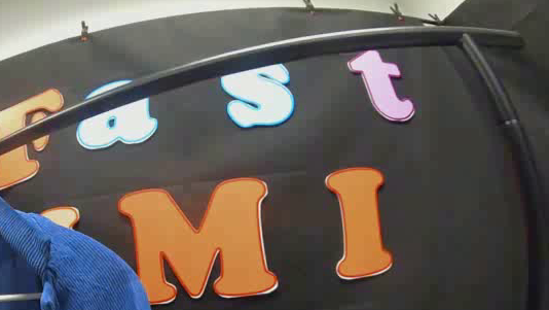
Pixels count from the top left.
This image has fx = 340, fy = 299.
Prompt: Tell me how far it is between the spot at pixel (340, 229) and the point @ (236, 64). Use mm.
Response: Around 693 mm

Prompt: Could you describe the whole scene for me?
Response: Large cut-out letters in orange, pink and white with blue edges are arranged in two rows on a black sheet. A dark curved bar runs across the upper part of the view and joins another bar on the right. Blue ribbed fabric fills the lower left corner, and a pale surface shows above the sheet.

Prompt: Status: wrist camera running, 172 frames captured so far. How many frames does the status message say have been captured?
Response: The status message says 172 frames have been captured.

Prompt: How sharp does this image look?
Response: Slightly soft, but the letters are readable.

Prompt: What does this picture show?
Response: It shows colourful cut-out letters on a black backdrop, with a dark curved bar crossing in front and some blue ribbed fabric in the lower left corner.

